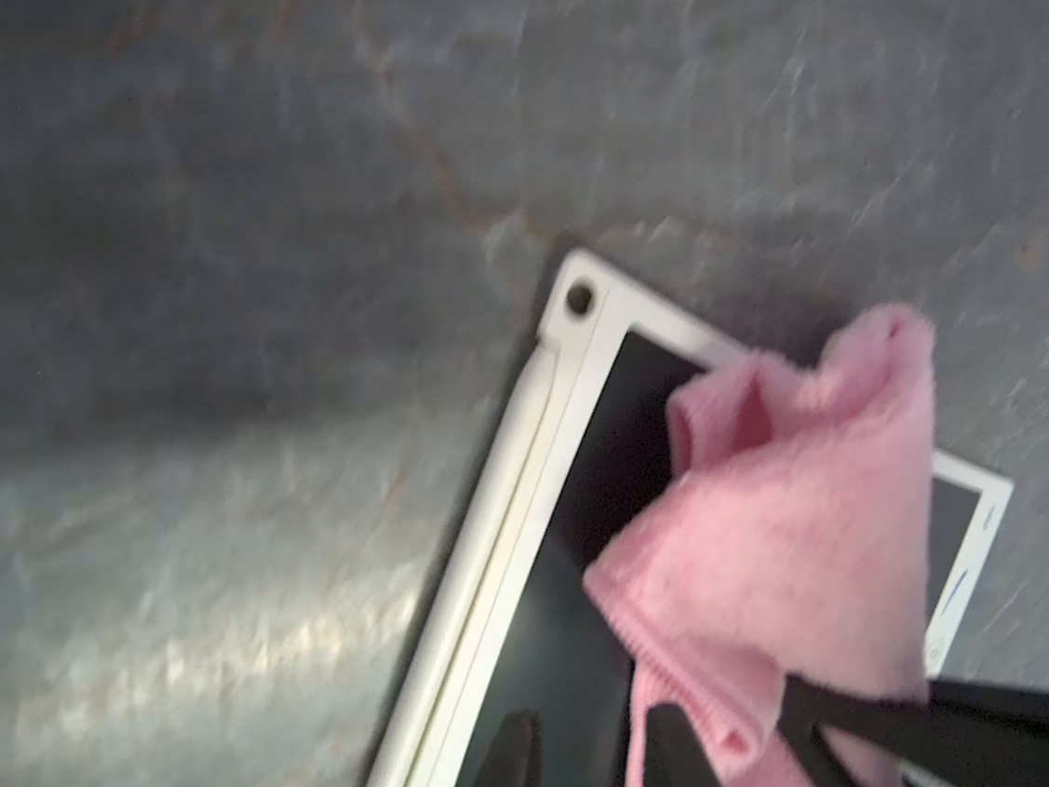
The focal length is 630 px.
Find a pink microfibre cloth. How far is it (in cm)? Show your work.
Position in the image: (762, 577)
Endpoints: (605, 617), (924, 626)
Size in the image = √((924 - 605)² + (626 - 617)²) = 319 px
Physical size ≈ 8.0 cm
Depth = focal length · physical size / size in the image = 630 · 8.0 / 319 = 15.8 cm
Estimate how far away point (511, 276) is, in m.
0.137
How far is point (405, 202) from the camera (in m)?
0.122
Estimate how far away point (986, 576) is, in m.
0.295
